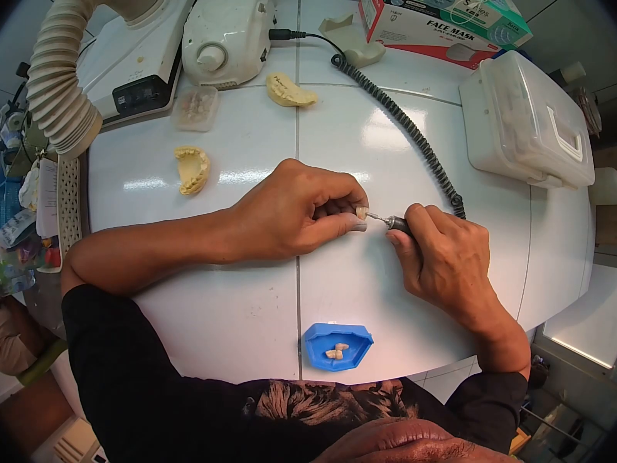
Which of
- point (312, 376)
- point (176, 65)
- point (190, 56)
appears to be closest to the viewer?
point (190, 56)

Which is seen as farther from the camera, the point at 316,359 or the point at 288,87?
the point at 316,359

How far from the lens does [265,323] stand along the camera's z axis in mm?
270

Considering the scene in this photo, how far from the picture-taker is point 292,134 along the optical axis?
0.832 ft

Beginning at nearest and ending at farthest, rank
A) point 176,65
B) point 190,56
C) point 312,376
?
1. point 190,56
2. point 176,65
3. point 312,376

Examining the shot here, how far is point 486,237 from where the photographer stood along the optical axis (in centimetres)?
20.3

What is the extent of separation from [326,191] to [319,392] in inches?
9.50

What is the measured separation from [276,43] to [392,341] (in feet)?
1.412

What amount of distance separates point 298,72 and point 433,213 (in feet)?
0.767

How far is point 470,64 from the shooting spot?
0.782 ft

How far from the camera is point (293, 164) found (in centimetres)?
19.2

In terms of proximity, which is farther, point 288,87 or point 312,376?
point 312,376

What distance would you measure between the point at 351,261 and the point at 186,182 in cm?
20.6

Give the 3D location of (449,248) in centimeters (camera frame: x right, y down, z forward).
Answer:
(13.1, 1.7, 19.3)

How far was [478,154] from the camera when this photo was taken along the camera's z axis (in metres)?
0.242

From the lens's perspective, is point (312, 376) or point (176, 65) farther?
point (312, 376)

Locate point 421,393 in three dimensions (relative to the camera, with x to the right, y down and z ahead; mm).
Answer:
(178, 260, 281)

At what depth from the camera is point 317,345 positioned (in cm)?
27.1

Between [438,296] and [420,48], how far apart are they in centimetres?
33.3

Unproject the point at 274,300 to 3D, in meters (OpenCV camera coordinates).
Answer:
(-0.040, 0.081, 0.268)

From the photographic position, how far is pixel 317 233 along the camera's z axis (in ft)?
0.701

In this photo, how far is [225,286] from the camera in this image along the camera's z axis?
0.854 feet

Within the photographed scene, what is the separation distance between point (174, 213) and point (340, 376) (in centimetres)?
30.6
